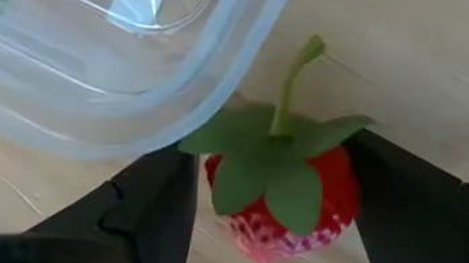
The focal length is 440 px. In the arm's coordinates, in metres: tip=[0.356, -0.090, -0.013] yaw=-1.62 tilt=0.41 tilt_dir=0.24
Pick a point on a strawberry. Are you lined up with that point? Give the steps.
Strawberry: at (280, 191)
Going straight down, the gripper lands at: (279, 149)
Error right in the picture ≈ 0.000 m
Error up in the picture ≈ -0.006 m
Picture right, in the arm's axes = (cos(yaw), sin(yaw)) = (cos(-1.62), sin(-1.62)) = (-0.049, -0.999)
Picture up, in the arm's axes = (-sin(yaw), cos(yaw)) = (0.999, -0.049)
Move = error right * picture right + error up * picture up = 0.000 * (-0.049, -0.999) + (-0.006) * (0.999, -0.049) = (-0.006, 0.000) m
Goal = tip + move = (0.356, -0.090) + (-0.006, 0.000) = (0.350, -0.090) m
Length of the move = sqrt((-0.006)^2 + 0.000^2) = 0.006 m
Lined up (within 0.02 m)? 0.006 < 0.02, so yes
